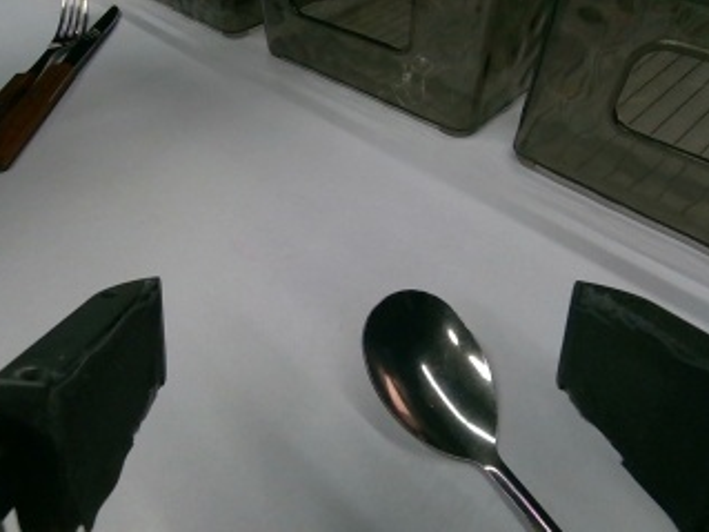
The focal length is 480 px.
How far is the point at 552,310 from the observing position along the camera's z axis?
0.165 meters

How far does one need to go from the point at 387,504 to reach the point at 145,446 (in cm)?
7.2

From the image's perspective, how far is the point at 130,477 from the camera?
0.432 feet

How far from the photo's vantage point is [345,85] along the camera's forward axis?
265 mm

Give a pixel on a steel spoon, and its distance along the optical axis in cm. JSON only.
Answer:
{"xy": [438, 375], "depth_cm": 14.0}

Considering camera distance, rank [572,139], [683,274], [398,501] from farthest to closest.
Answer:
[572,139]
[683,274]
[398,501]

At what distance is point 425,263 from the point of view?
0.590 ft

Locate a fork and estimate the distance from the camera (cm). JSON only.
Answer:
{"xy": [65, 23], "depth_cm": 33.3}

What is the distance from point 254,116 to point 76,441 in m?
0.218

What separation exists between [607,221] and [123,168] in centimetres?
21.4

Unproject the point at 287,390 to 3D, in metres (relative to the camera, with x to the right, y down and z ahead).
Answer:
(-0.021, 0.038, 0.148)

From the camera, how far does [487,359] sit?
15.4cm

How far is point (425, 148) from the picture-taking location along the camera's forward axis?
0.740 feet

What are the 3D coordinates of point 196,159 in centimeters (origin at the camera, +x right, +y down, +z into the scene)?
(-7.7, -5.2, 22.9)

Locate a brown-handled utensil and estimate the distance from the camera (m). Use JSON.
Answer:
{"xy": [10, 116], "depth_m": 0.249}

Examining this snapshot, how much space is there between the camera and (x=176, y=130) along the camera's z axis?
0.247 meters

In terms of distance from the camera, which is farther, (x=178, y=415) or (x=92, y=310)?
(x=178, y=415)

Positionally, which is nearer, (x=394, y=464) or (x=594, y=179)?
(x=394, y=464)

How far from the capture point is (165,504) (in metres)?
0.127

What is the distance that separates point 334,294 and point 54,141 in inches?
7.40
